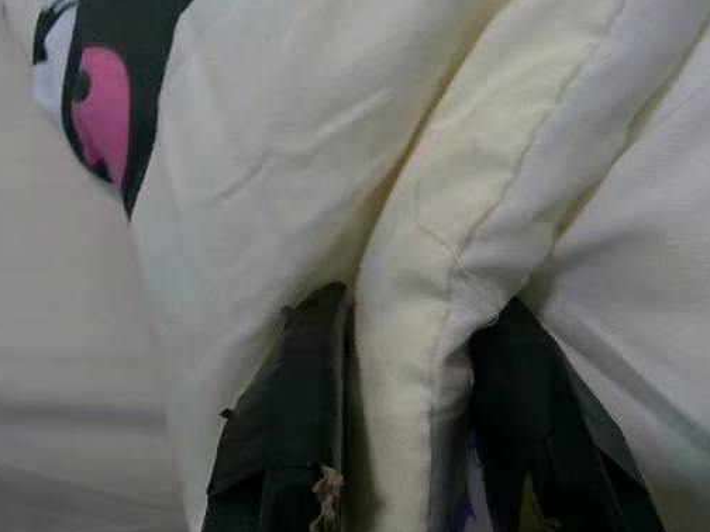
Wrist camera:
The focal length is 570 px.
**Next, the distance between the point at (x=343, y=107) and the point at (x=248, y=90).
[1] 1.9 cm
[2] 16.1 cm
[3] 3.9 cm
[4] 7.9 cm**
1

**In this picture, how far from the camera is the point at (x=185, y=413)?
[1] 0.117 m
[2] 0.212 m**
1

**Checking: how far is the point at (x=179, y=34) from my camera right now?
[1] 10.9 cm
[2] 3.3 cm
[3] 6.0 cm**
1

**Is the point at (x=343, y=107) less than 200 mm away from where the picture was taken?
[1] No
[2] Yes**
2

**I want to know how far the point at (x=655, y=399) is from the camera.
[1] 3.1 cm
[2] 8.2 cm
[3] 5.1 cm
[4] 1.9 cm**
2

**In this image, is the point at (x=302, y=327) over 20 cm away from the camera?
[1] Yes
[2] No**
2

